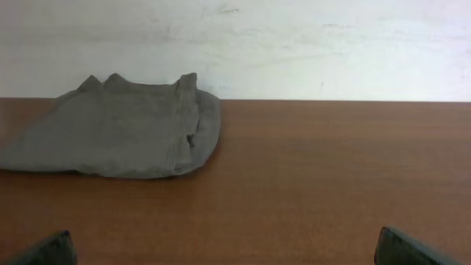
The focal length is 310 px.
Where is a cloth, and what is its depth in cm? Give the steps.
Pixel: (123, 129)
Edge pixels: (27, 127), (219, 125)
Size in the image = √((219 − 27)² + (127 − 125)²) = 192 px
Actual size ≈ 30.2 cm
Distance from the camera = focal length × actual size / size in the image = 310 × 30.2 / 192 = 48.8 cm
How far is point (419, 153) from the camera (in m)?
0.46
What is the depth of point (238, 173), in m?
0.41
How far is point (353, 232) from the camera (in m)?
0.32
